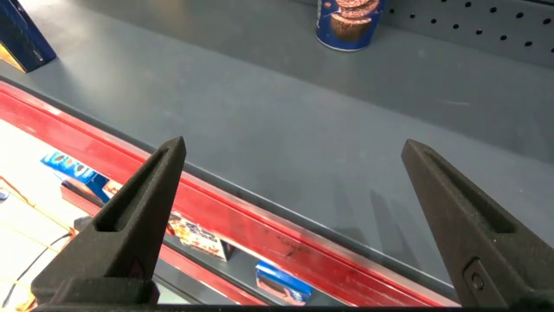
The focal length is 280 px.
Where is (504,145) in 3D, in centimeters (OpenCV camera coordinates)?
(23.1, -1.1, 28.2)

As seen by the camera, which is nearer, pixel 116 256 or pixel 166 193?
pixel 116 256

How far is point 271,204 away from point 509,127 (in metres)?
0.269

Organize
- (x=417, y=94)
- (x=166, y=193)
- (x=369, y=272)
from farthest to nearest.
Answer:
(x=417, y=94) > (x=369, y=272) > (x=166, y=193)

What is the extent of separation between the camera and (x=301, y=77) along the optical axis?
0.325 metres

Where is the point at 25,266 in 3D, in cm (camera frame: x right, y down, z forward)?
(-95.2, 41.9, 106.4)

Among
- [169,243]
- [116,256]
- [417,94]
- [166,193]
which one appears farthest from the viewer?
[169,243]

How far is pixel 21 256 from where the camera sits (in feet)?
3.532

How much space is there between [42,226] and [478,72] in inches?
58.32

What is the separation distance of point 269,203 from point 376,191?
0.305 feet

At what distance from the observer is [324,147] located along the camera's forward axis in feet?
0.873

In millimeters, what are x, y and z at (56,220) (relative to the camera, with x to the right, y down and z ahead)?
(-881, 258, 1122)

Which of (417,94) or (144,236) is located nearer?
(144,236)

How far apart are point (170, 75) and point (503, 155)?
355 millimetres

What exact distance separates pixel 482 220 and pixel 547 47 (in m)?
0.394

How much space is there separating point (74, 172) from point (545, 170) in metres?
0.761

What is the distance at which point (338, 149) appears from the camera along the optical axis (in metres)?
0.266

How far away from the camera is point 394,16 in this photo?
376 millimetres

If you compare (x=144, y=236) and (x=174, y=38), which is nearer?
(x=144, y=236)

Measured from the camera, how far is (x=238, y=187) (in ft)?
0.777

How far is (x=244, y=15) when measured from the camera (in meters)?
0.403

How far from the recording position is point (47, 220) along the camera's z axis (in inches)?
45.01

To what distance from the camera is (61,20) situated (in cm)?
37.5
